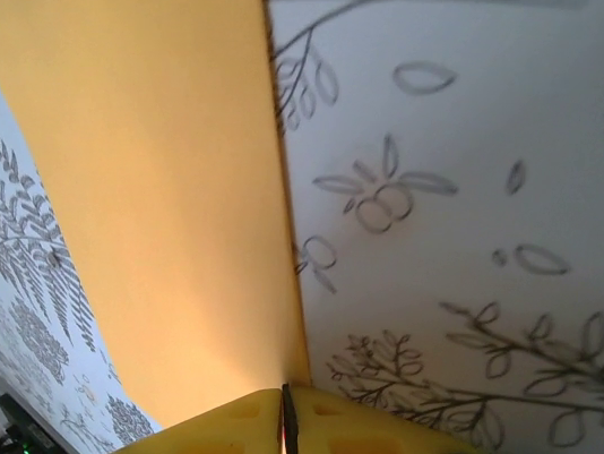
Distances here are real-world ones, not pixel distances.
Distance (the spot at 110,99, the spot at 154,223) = 2.7 centimetres
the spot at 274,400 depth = 8.2 centimetres
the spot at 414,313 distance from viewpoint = 6.3 centimetres
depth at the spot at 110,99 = 8.7 centimetres
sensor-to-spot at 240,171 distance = 7.3 centimetres
